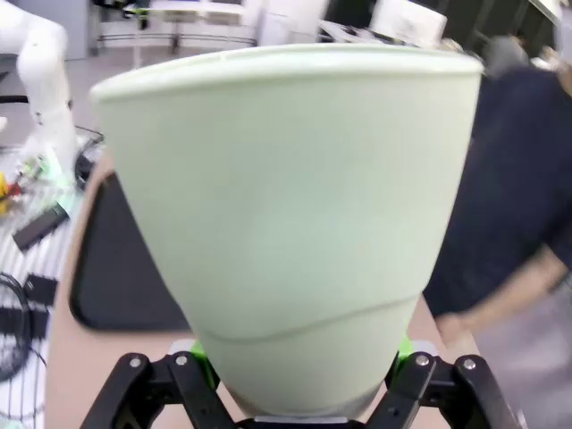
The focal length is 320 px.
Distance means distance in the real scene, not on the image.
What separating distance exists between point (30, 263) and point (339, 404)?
726 millimetres

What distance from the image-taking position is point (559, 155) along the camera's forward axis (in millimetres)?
421

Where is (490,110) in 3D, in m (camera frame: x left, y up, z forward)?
(-0.447, 0.245, 0.583)

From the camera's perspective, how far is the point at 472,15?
11.536 ft

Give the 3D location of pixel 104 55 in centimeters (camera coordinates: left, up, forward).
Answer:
(216.7, 195.9, 302.0)

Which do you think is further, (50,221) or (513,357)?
(513,357)

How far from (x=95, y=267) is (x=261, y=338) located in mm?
456

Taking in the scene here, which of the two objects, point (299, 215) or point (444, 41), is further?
point (444, 41)

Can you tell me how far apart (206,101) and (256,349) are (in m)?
0.058

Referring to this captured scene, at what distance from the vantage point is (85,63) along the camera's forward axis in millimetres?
2841

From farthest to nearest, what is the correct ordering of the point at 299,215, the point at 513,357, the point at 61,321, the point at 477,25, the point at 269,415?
the point at 477,25 → the point at 513,357 → the point at 61,321 → the point at 269,415 → the point at 299,215

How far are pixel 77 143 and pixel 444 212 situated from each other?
36.09 inches

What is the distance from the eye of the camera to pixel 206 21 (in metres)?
3.209

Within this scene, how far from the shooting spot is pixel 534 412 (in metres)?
1.226

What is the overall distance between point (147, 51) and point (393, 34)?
8.954ft

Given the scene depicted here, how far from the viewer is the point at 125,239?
1.550 feet

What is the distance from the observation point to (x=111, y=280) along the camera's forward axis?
16.45 inches

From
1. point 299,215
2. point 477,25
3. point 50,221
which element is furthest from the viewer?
point 477,25

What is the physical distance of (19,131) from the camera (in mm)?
1871

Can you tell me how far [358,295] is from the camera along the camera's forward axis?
64 millimetres

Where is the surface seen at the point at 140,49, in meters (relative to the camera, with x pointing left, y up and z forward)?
(1.737, 2.037, 3.165)

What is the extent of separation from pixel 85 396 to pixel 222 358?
36.1 cm

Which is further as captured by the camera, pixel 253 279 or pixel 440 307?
pixel 440 307
